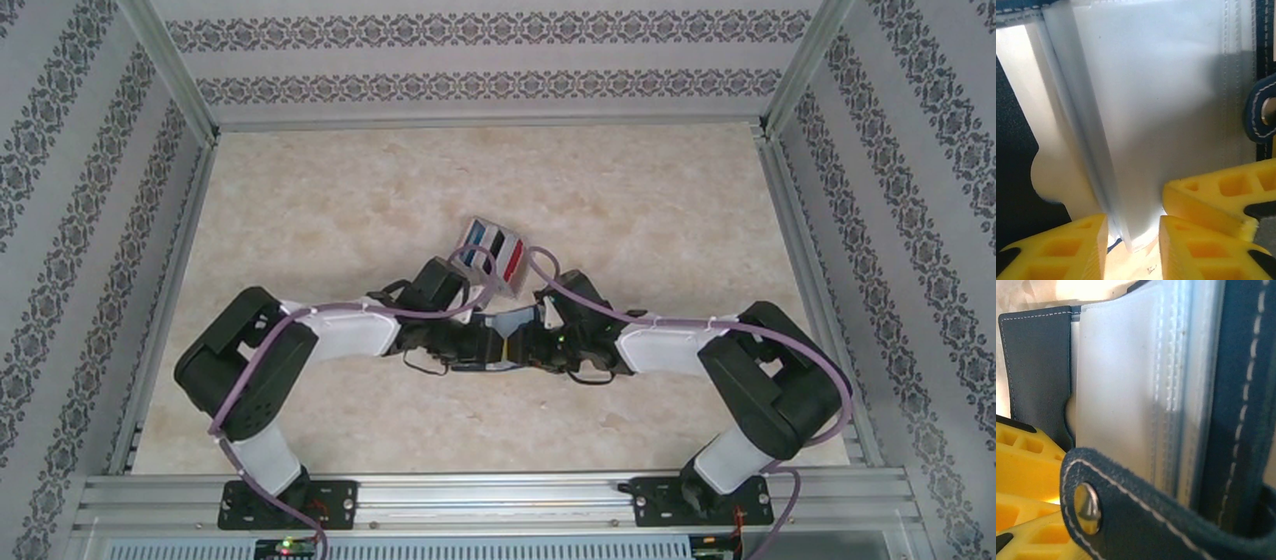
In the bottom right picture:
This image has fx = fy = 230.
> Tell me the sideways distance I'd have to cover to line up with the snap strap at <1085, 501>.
13 mm to the left
